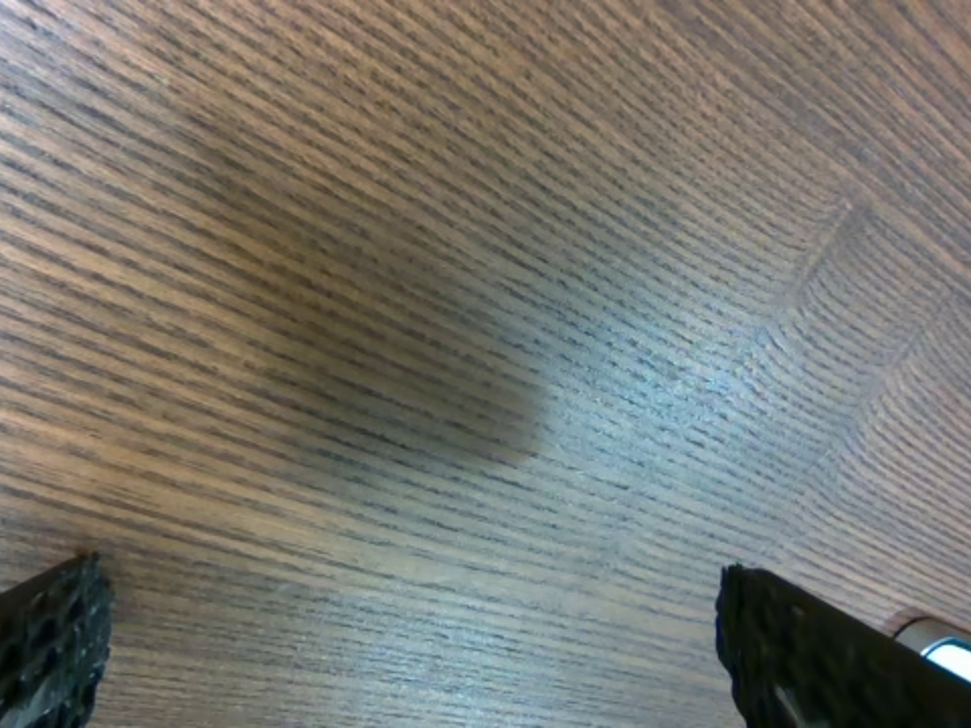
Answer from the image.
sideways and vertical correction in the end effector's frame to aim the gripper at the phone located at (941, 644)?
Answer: Move the gripper 137 mm right and 68 mm down.
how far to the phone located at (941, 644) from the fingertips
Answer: The gap is 161 mm.
